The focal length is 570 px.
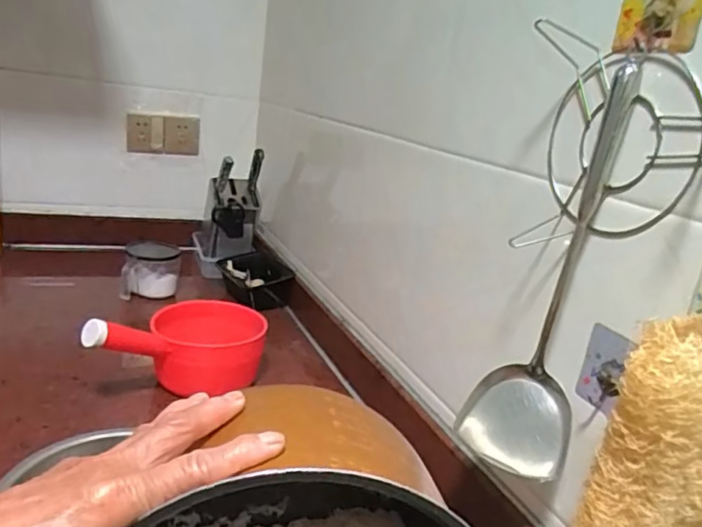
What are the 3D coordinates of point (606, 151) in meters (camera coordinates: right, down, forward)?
(0.216, -0.094, 0.478)

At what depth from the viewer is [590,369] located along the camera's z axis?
50.0cm

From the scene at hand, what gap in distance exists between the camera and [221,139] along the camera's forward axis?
154.4 cm

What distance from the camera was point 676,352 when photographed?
0.36 metres

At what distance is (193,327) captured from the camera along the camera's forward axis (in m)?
0.95

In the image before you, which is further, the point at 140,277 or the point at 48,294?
the point at 48,294

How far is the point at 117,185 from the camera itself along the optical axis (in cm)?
153.8

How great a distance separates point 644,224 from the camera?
453 mm

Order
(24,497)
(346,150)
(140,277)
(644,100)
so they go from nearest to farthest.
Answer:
1. (24,497)
2. (644,100)
3. (140,277)
4. (346,150)

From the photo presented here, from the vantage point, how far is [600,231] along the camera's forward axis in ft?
1.60

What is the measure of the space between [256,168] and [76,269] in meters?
0.59

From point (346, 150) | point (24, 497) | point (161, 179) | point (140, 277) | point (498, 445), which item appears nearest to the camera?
point (24, 497)

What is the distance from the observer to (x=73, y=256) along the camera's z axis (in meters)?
1.53

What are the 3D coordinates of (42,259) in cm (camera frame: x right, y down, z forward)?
(-82.1, -1.1, 150.7)

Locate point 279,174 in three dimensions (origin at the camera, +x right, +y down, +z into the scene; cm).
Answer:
(-18.7, -23.6, 149.4)

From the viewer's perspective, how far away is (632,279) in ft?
1.53

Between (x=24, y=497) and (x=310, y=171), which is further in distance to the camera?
(x=310, y=171)

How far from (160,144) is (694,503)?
4.822 ft

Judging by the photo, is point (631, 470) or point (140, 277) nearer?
point (631, 470)

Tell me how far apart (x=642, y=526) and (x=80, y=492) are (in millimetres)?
346

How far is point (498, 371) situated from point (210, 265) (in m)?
1.00

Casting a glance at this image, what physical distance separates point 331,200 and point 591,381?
3.557ft

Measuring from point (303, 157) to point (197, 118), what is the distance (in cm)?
33.7
